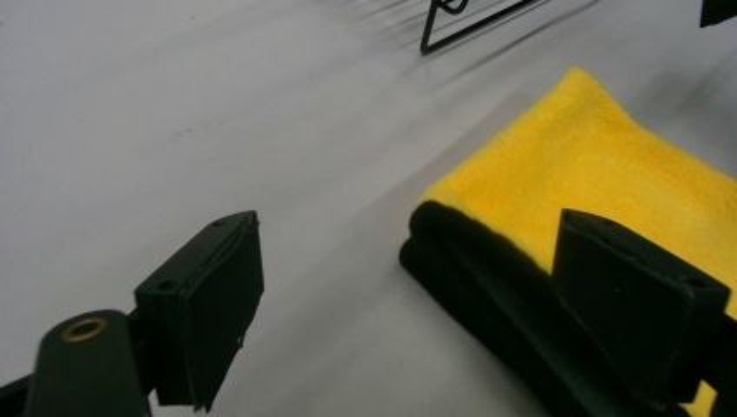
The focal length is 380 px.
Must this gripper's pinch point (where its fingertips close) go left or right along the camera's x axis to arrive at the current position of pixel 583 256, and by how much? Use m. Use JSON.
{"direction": "right", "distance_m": 0.037}

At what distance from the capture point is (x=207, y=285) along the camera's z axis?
0.224ft

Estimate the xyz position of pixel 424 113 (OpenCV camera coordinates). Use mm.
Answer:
(32, -52, 206)

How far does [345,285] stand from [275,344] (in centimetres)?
3.4

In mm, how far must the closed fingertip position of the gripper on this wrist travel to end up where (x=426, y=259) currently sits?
44

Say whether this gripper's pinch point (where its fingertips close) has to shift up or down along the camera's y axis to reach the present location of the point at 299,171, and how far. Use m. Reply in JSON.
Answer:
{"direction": "up", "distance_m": 0.024}

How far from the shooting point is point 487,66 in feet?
0.769

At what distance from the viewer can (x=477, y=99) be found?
0.713 ft

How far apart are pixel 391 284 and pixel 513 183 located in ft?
0.234

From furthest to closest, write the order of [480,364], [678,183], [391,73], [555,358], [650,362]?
[391,73]
[678,183]
[480,364]
[555,358]
[650,362]

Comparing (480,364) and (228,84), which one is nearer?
(480,364)

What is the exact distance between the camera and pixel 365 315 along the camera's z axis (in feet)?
0.480

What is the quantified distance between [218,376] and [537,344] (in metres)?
0.103

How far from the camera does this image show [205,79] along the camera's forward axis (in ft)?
0.659

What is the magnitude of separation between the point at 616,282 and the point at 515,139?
110 millimetres

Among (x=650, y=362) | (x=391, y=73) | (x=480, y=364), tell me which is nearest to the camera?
(x=650, y=362)

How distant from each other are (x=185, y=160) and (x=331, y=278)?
0.289 ft

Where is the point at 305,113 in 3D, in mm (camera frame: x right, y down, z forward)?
(-32, -49, 196)

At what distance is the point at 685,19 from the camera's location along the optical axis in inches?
11.62

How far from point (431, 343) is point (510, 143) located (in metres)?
0.094

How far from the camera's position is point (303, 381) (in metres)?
0.132

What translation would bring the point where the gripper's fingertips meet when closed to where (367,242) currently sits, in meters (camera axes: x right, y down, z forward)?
(-0.010, 0.008, 0.050)

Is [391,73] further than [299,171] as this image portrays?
Yes

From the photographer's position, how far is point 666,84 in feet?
0.812

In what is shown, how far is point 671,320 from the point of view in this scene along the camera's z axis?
6.2 cm

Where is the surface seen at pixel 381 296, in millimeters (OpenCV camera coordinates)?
(6, 36, 151)

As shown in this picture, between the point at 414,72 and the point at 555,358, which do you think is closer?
the point at 555,358
